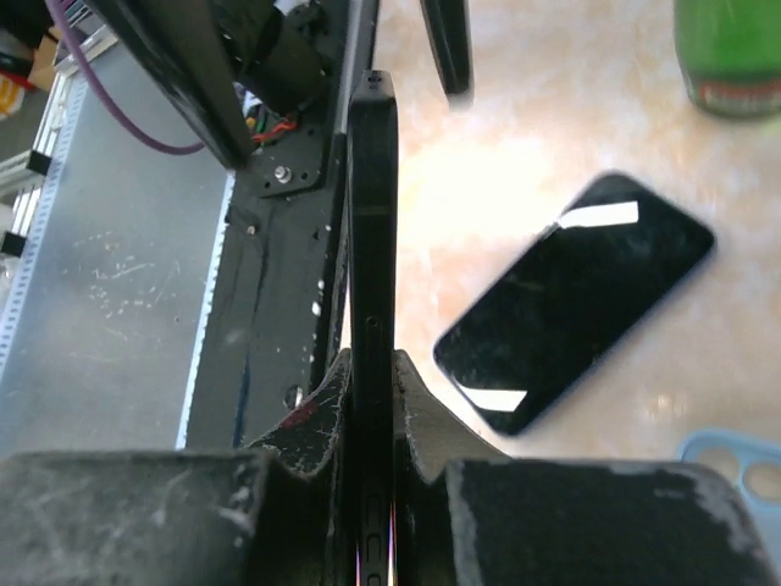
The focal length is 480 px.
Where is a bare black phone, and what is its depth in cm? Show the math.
Location: (619, 249)
Opposite edges: (469, 399), (666, 202)
Size in pixels = sqrt((666 - 469)^2 + (399 - 202)^2) = 279 px
Actual size ≈ 14.5 cm
Depth = focal length * actual size / size in pixels = 480 * 14.5 / 279 = 24.9 cm
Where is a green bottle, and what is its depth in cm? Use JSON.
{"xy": [727, 39], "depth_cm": 19.2}
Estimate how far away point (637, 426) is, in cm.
22.7
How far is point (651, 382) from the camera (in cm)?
22.9
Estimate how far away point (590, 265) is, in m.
0.25
